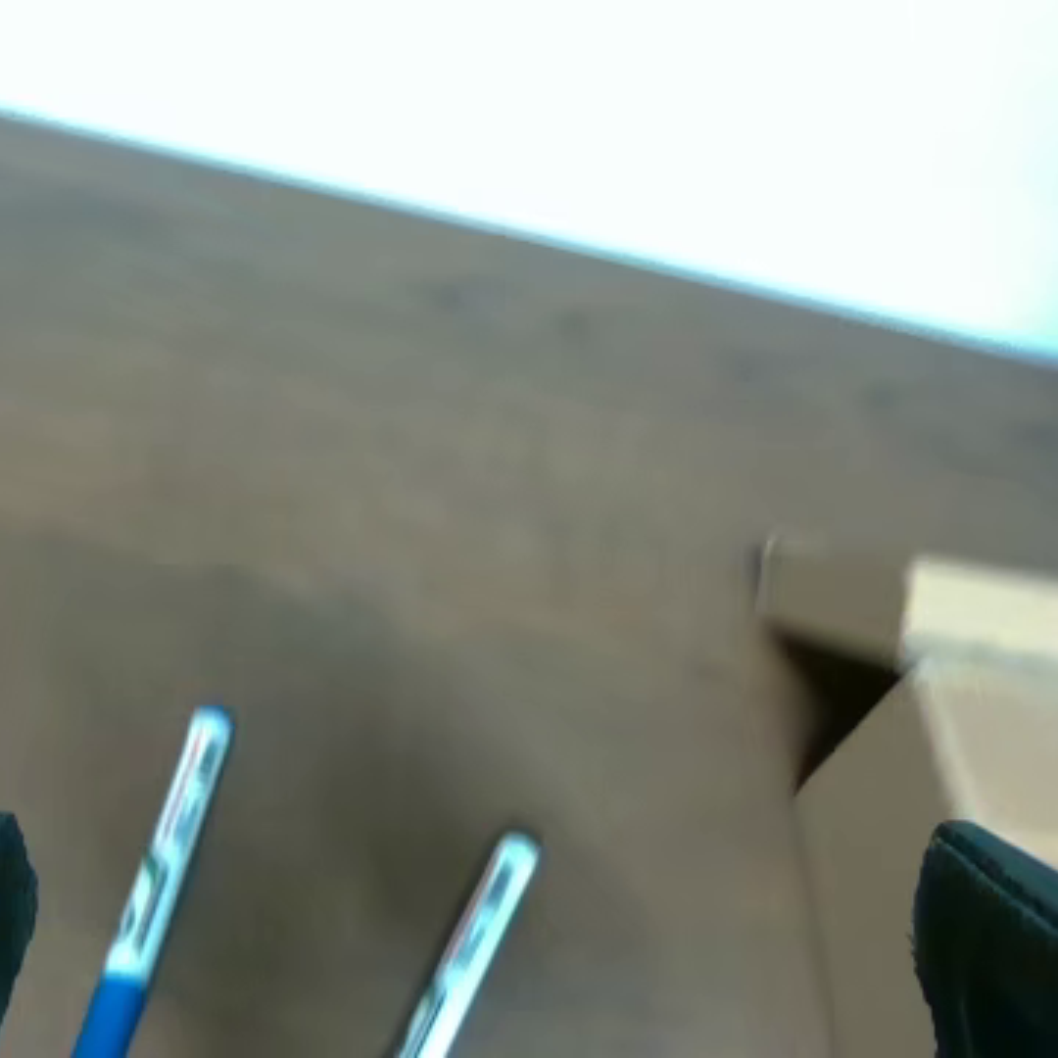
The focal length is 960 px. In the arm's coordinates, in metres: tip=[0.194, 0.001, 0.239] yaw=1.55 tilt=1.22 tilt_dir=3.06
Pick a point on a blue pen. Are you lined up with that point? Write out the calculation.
Blue pen: pixel (116, 1009)
Spot straight below the gripper: below the picture
Gap right in the picture ~ -0.062 m
Gap up in the picture ~ 0.051 m
Picture right, in the arm's axes = (cos(yaw), sin(yaw)) = (cos(1.55), sin(1.55)) = (0.021, 1.000)
Picture up, in the arm's axes = (-sin(yaw), cos(yaw)) = (-1.000, 0.021)
Move = gap right * picture right + gap up * picture up = -0.062 * (0.021, 1.000) + 0.051 * (-1.000, 0.021) = (-0.052, -0.061) m
Goal = tip + move = (0.194, 0.001) + (-0.052, -0.061) = (0.142, -0.060) m
Length of the move = sqrt((-0.052)**2 + (-0.061)**2) = 0.080 m
Lined up (within 0.02 m)? 0.080 >= 0.02, so no
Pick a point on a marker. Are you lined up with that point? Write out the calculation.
Marker: pixel (480, 927)
Spot straight below the gripper: below the picture
Gap right in the picture ~ 0.051 m
Gap up in the picture ~ 0.085 m
Picture right, in the arm's axes = (cos(yaw), sin(yaw)) = (cos(1.55), sin(1.55)) = (0.021, 1.000)
Picture up, in the arm's axes = (-sin(yaw), cos(yaw)) = (-1.000, 0.021)
Move = gap right * picture right + gap up * picture up = 0.051 * (0.021, 1.000) + 0.085 * (-1.000, 0.021) = (-0.084, 0.053) m
Goal = tip + move = (0.194, 0.001) + (-0.084, 0.053) = (0.110, 0.054) m
Length of the move = sqrt((-0.084)**2 + 0.053**2) = 0.099 m
Lined up (within 0.02 m)? 0.099 >= 0.02, so no
